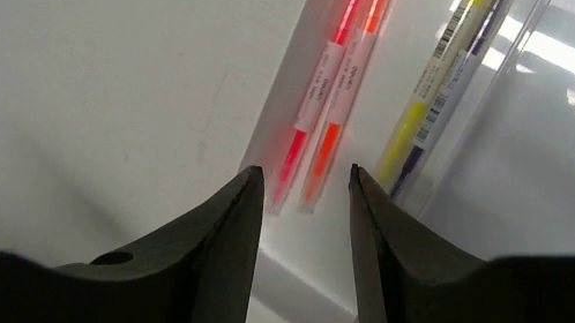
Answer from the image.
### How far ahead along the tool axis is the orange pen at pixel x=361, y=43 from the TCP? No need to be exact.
~10 cm

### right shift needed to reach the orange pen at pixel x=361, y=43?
yes

